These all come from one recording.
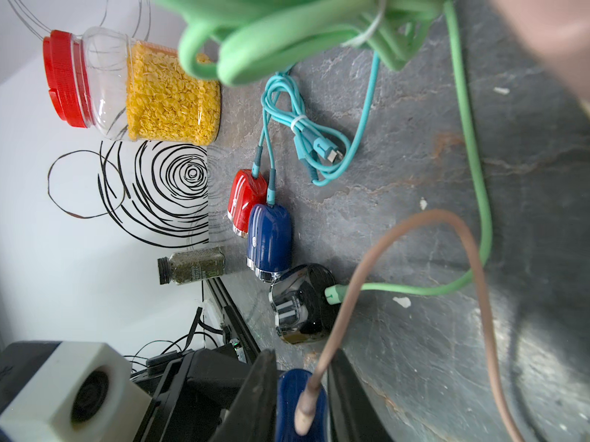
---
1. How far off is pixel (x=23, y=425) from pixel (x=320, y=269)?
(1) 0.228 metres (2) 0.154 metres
2
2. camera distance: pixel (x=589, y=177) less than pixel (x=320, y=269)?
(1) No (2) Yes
2
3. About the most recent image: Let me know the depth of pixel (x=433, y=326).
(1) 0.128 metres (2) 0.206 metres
1
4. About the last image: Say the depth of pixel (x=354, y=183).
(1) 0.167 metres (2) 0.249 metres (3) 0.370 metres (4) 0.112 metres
1
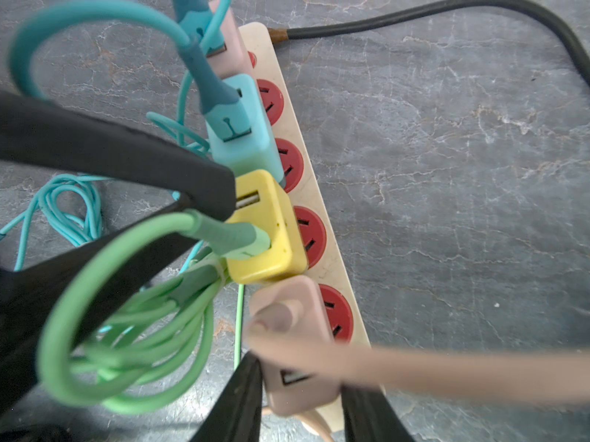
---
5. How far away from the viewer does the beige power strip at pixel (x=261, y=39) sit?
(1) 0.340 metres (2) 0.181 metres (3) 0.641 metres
2
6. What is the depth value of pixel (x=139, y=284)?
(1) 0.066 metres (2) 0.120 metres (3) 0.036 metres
1
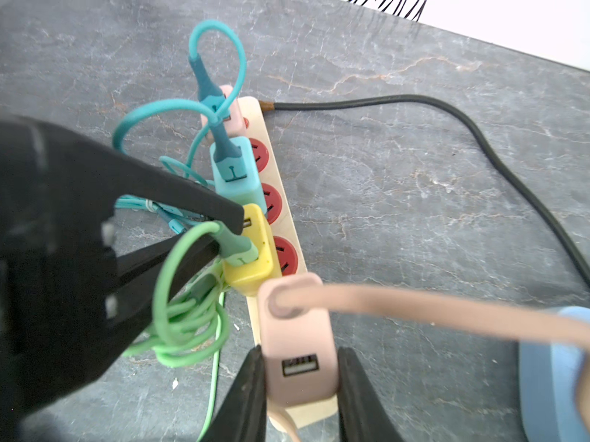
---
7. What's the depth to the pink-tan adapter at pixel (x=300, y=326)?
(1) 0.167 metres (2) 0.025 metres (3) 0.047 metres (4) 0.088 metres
4
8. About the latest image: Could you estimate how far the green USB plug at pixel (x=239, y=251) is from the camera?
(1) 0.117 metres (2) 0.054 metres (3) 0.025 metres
1
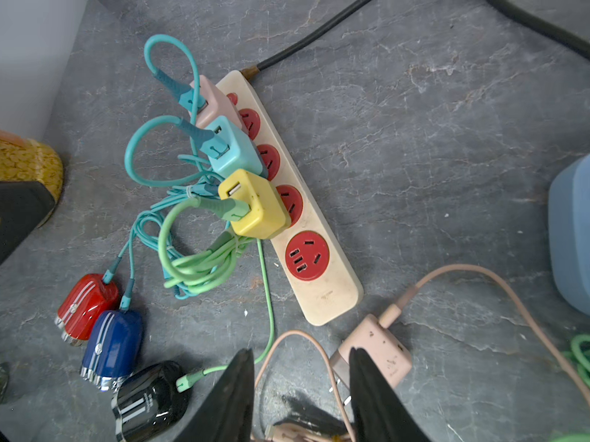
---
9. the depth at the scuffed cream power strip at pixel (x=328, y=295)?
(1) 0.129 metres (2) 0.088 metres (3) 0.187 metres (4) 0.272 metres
3
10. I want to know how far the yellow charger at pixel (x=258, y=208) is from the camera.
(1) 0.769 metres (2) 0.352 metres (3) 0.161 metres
3
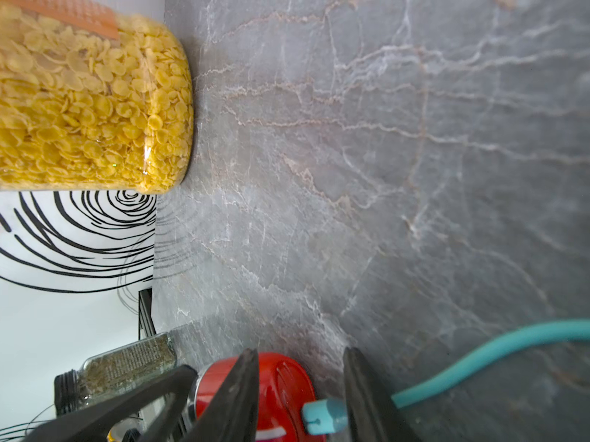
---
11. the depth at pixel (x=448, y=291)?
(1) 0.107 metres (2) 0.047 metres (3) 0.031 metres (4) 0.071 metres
4
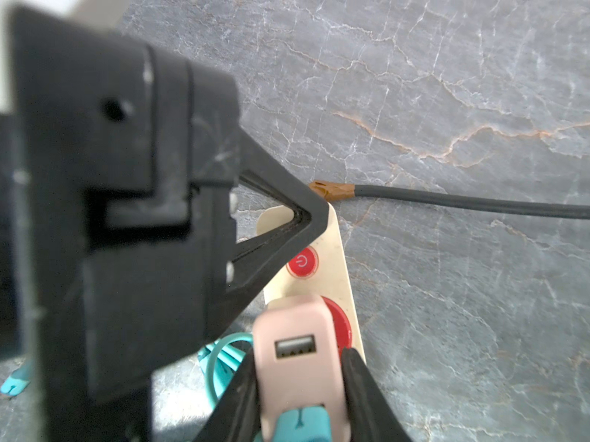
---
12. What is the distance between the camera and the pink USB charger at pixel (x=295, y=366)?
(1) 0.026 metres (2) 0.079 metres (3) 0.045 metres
2
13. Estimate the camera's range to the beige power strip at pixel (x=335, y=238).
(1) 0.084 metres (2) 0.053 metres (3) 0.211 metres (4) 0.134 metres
4
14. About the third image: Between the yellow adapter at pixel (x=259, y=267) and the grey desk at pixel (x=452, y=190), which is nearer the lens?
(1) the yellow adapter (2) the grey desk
1
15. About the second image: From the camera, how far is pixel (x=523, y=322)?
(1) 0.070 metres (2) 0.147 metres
2
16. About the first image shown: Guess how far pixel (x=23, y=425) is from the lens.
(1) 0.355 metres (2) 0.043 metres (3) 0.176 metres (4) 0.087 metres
4
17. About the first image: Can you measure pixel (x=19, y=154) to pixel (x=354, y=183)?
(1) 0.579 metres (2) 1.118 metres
1
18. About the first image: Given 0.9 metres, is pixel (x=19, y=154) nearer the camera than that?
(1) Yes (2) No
1
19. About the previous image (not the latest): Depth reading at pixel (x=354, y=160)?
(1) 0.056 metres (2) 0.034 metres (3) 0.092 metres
3
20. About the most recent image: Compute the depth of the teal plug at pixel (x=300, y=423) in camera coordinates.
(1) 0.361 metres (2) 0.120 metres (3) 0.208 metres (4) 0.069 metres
4
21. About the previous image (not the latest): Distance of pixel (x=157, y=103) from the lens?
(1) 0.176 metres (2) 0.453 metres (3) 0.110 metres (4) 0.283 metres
1
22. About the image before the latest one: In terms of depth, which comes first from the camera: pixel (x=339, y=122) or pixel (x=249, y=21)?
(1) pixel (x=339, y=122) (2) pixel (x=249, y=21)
1
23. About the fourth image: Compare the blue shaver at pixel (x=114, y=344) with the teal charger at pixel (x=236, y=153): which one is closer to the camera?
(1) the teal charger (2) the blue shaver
1
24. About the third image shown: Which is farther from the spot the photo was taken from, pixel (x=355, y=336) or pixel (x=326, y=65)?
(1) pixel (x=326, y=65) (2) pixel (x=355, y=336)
1
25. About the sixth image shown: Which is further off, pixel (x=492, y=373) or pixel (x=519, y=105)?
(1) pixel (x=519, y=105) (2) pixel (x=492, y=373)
1
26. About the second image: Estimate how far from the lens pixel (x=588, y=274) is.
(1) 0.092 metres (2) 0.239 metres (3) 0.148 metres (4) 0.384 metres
3
